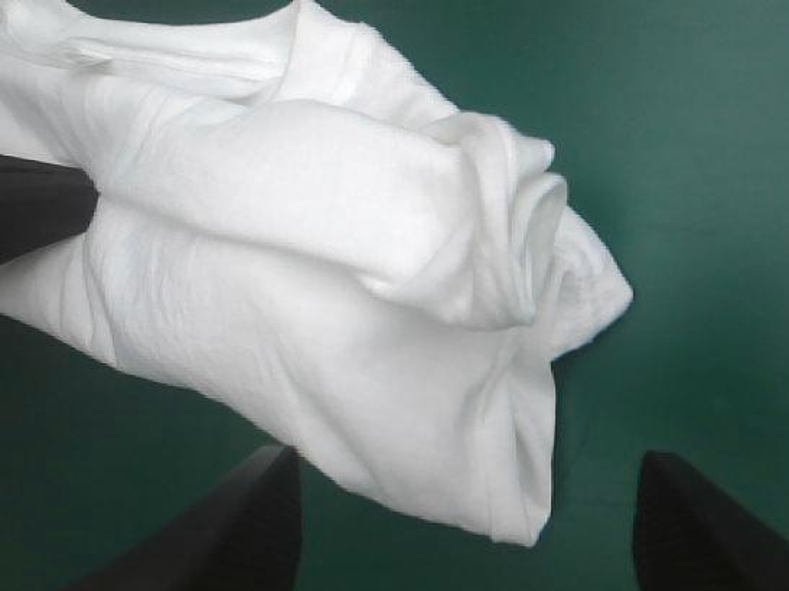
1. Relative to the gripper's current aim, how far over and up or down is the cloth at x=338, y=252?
0.031 meters to the left / 0.026 meters up
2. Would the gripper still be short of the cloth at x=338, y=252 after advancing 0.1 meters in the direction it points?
nope
